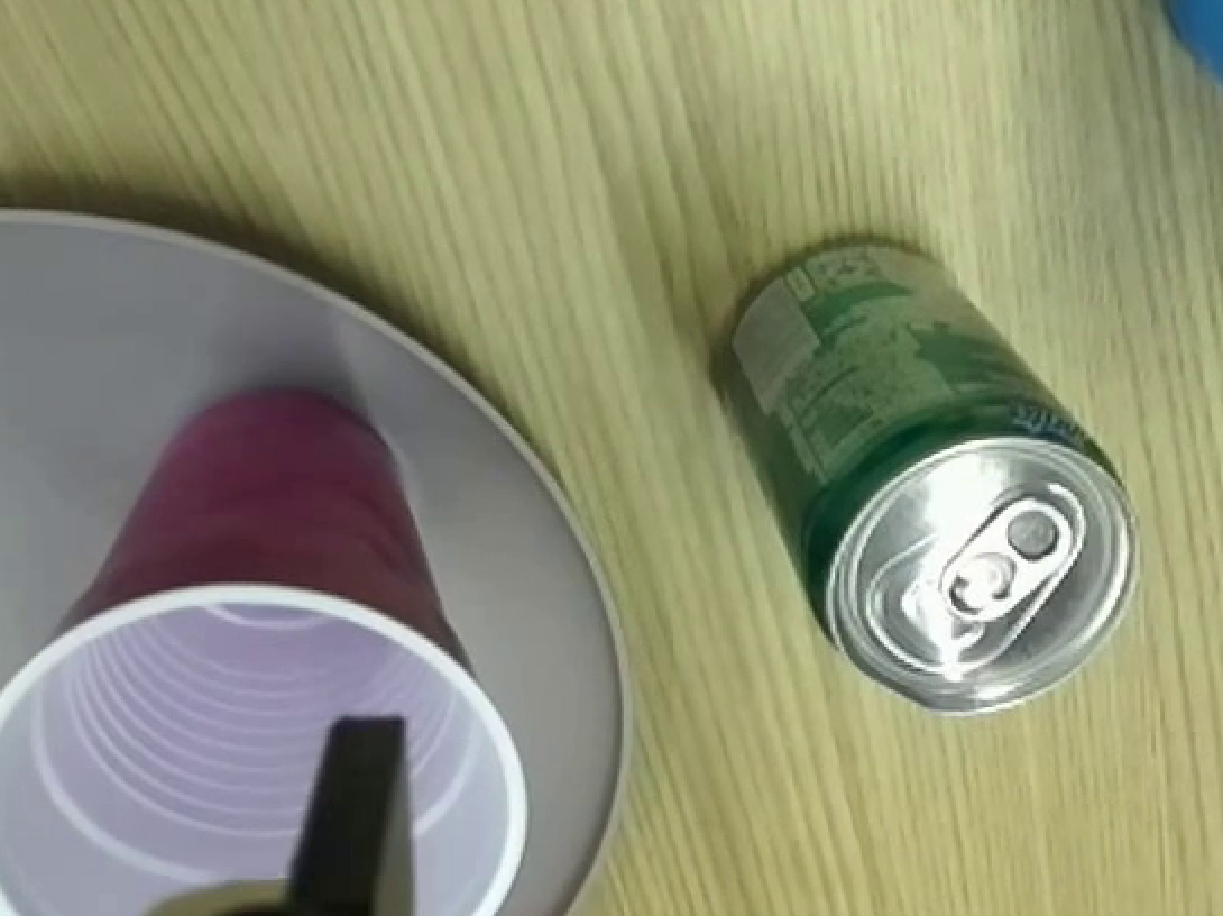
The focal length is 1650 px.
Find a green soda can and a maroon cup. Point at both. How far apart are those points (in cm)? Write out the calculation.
Green soda can: at (876, 373), depth ≈ 29.6 cm
Maroon cup: at (261, 517), depth ≈ 28.9 cm
Difference across the image ≈ 11.2 cm
Depth difference = 29.6 - 28.9 = 0.7 cm
Distance = √(difference across the image² + depth difference²) = √(11.2² + 0.7²) = 11.2 cm
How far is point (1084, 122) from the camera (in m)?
0.34
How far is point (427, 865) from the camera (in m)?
0.30
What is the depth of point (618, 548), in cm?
39.1
